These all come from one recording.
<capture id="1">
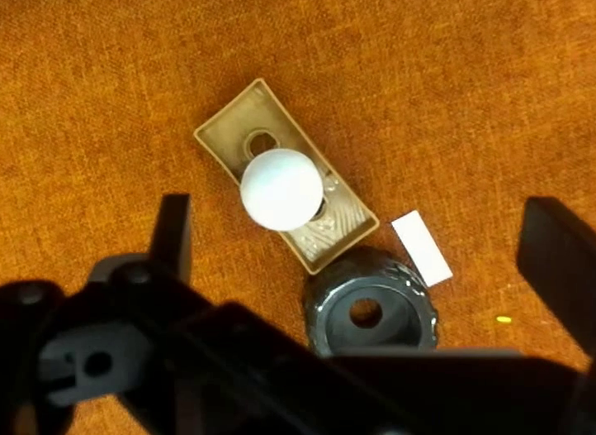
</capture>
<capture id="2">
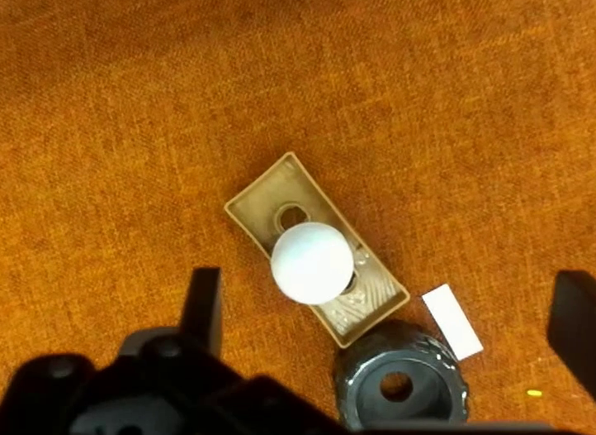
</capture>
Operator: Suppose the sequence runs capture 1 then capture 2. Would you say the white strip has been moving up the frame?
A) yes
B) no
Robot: B
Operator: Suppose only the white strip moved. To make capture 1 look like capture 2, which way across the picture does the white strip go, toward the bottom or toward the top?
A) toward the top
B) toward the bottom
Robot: B
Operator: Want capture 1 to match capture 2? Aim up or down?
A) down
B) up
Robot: B
